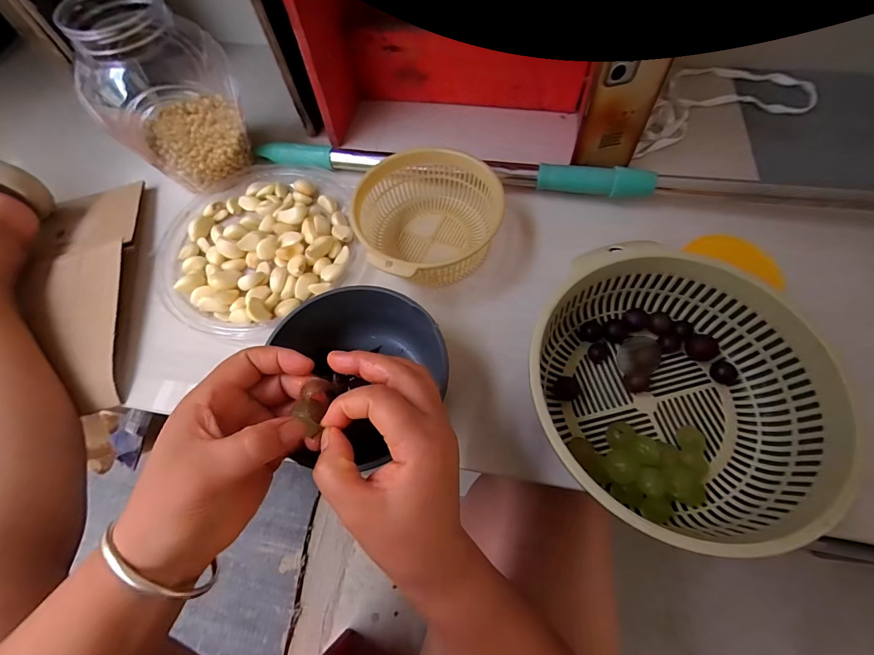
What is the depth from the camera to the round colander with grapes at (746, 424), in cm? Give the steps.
Edge pixels: (533, 400), (851, 400)
True size parallel to the image plane ~ 26.4 cm
Size in the image = 851 - 533 = 318 px
Focal length ~ 390 px
Distance from the camera = focal length * true size / size in the image = 390 * 26.4 / 318 = 32.4 cm
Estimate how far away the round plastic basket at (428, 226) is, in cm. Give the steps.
Edge pixels: (351, 216), (504, 216)
True size parallel to the image plane ~ 16.2 cm
Size in the image = 504 - 351 = 153 px
Distance from the camera = focal length * true size / size in the image = 390 * 16.2 / 153 = 41.3 cm
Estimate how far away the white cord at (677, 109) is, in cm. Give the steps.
Edge pixels: (637, 144), (818, 95)
True size parallel to the image plane ~ 24.9 cm
Size in the image = sqrt((818 - 637)**2 + (144 - 95)**2) = 188 px
Distance from the camera = focal length * true size / size in the image = 390 * 24.9 / 188 = 51.7 cm
